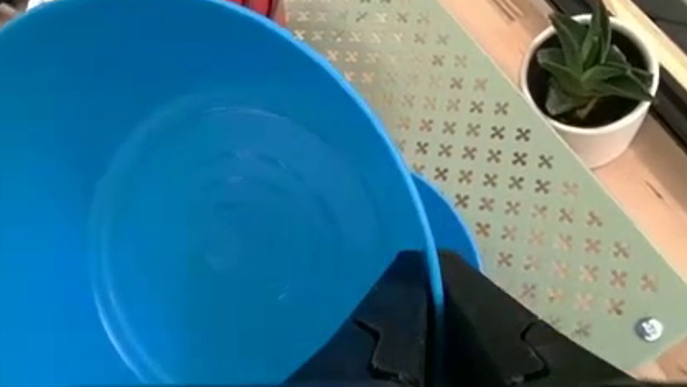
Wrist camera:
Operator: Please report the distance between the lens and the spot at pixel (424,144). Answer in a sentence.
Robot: It's roughly 25.2 cm from the lens.
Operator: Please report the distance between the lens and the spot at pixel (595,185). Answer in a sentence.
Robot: It's roughly 22.0 cm from the lens.
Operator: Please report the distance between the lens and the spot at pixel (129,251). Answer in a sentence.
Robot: It's roughly 15.1 cm from the lens.
